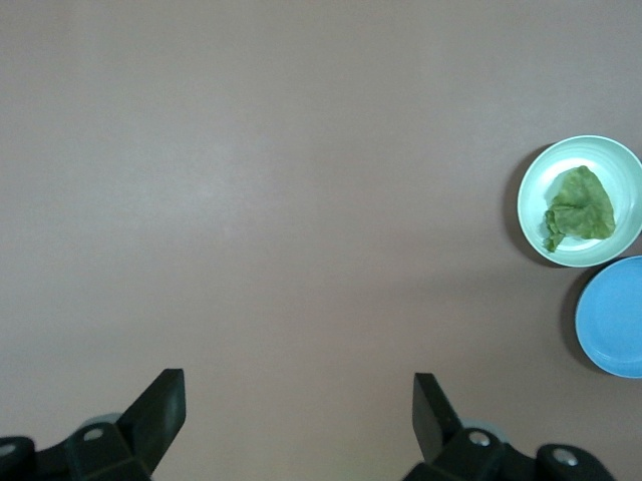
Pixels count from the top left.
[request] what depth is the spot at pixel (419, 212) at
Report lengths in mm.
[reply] approximately 610 millimeters
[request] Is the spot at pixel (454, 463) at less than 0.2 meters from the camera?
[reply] yes
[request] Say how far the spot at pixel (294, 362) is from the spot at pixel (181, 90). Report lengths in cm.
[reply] approximately 46.6 centimeters
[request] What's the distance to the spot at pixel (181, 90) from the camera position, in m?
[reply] approximately 0.594 meters
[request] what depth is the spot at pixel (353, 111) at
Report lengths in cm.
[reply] approximately 59.5 centimeters
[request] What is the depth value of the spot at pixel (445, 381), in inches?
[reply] approximately 25.2 inches
